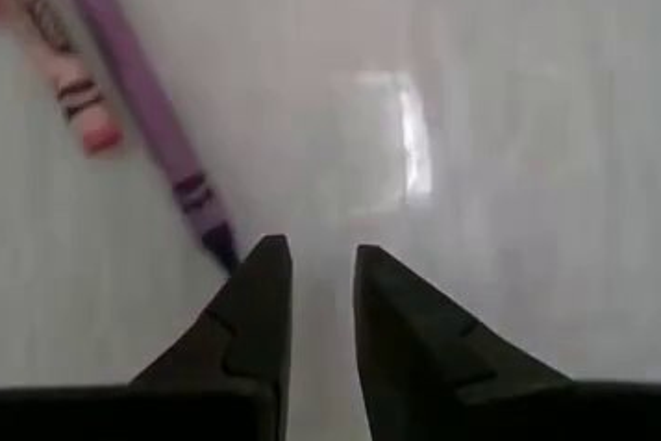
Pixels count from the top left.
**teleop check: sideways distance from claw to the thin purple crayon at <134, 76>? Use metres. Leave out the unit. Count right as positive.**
-0.037

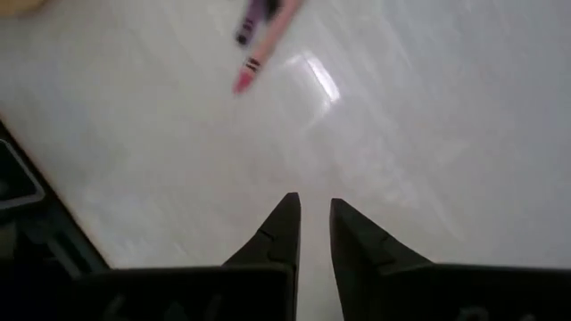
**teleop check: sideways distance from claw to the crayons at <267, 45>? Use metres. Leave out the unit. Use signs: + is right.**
-0.025

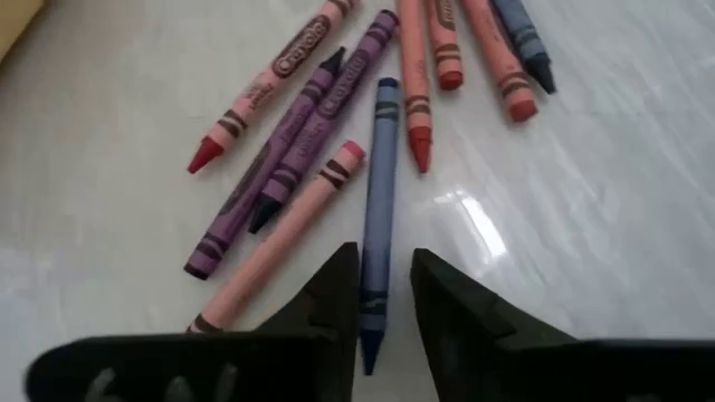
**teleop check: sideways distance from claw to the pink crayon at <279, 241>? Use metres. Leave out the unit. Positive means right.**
-0.035

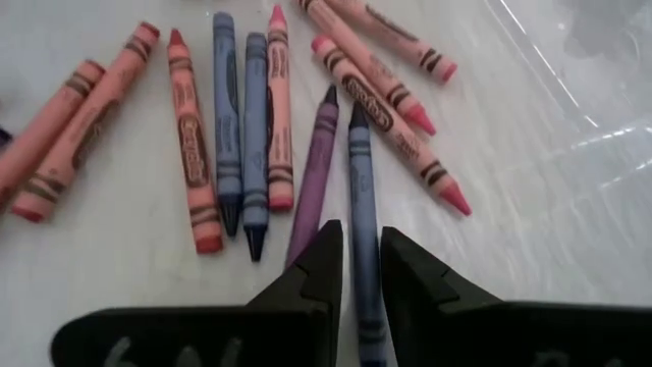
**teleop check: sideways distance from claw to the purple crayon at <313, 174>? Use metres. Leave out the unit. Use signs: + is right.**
-0.016

